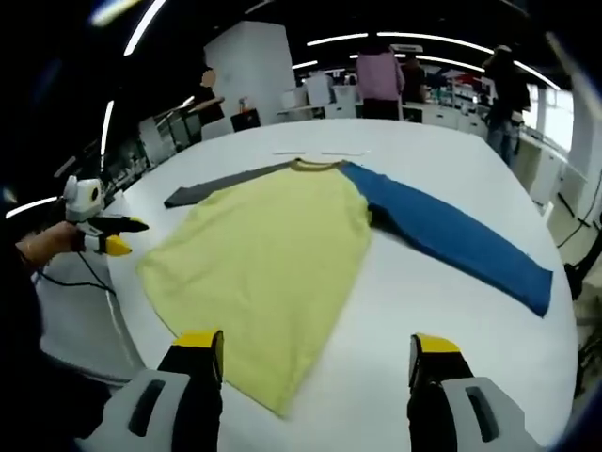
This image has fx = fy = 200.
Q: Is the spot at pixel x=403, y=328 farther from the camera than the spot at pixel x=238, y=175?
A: No.
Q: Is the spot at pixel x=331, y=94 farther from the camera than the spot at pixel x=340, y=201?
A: Yes.
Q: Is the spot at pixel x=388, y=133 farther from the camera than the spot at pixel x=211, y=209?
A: Yes.
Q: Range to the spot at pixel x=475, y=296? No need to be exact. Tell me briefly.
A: Close to 15 centimeters.
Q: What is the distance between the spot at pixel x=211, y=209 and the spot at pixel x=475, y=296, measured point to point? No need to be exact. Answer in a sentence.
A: It comes to 44 centimeters.
